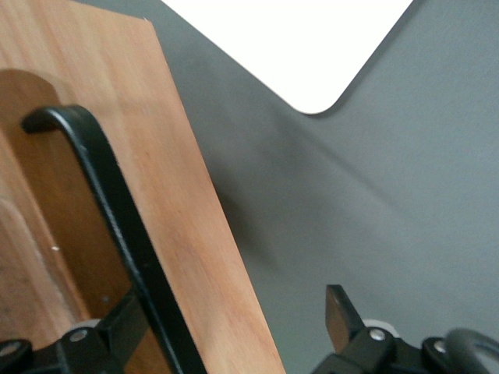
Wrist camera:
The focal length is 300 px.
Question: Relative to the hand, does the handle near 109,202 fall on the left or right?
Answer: Left.

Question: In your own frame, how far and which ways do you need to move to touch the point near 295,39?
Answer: Right 5.4 cm, then up 18.9 cm, then forward 19.2 cm.

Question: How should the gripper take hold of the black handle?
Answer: Close the fingers around the long straight bar from either side, keeping clear of the wood behind it.

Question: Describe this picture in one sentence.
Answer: A wooden panel with a black handle lies over a plain grey surface, with a bright white shape with a rounded corner at the top and black gripper fingers along the bottom edge.

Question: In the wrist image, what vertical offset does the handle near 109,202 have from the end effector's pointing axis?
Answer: Up 5.1 cm.

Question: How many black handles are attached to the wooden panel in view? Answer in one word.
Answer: One

